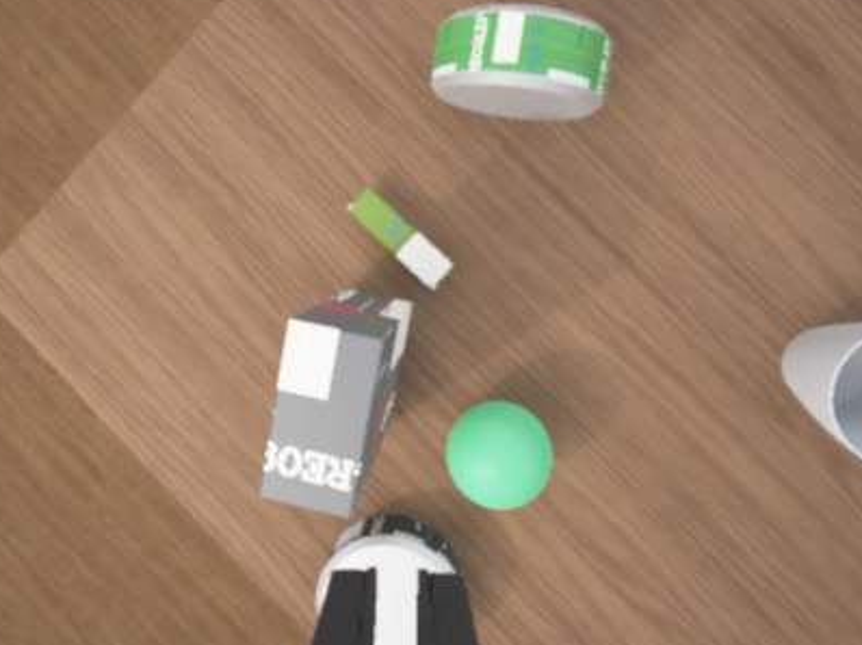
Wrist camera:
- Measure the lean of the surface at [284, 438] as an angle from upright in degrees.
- 90 degrees
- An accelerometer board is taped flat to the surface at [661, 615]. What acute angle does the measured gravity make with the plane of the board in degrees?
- 90 degrees
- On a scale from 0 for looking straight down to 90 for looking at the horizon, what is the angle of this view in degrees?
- 9 degrees
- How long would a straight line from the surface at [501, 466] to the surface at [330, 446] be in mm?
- 105 mm
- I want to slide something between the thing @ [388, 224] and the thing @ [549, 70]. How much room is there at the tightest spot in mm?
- 63 mm
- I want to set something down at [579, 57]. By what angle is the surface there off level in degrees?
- 35 degrees
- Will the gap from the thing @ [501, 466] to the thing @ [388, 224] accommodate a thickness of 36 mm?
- yes
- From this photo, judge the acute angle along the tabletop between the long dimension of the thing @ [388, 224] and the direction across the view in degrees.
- 44 degrees
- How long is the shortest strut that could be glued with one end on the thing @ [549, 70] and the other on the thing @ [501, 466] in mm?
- 156 mm
